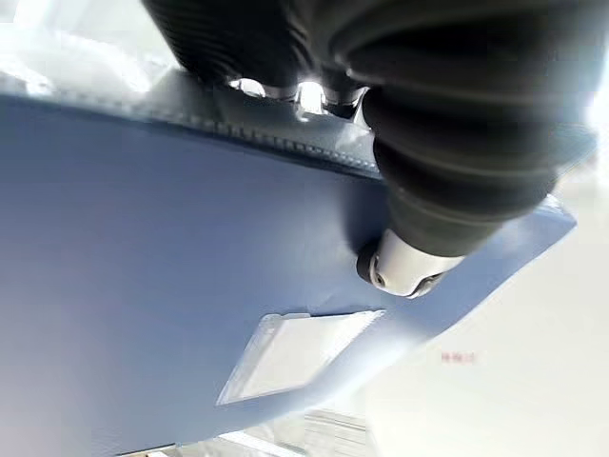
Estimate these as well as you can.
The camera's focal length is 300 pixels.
In this picture, how far from the camera is the spot at pixel (359, 303) (cm)? No need to be exact. Answer in a sentence.
As far as I can tell, the spot at pixel (359, 303) is 17cm from the camera.
In this picture, how far from the camera is the spot at pixel (96, 189) (cm)? No need to be exact. Answer in a sentence.
As far as I can tell, the spot at pixel (96, 189) is 8cm from the camera.
In this picture, how far from the camera is the spot at pixel (337, 157) (cm)? No need to be exact. Answer in a sentence.
As far as I can tell, the spot at pixel (337, 157) is 10cm from the camera.
In this picture, how far from the camera is the spot at pixel (287, 372) (cm)? No need to be exact. Answer in a sentence.
As far as I can tell, the spot at pixel (287, 372) is 21cm from the camera.
In this picture, how far from the camera is the spot at pixel (21, 214) (cm)? No need to be exact. Answer in a sentence.
As far as I can tell, the spot at pixel (21, 214) is 7cm from the camera.
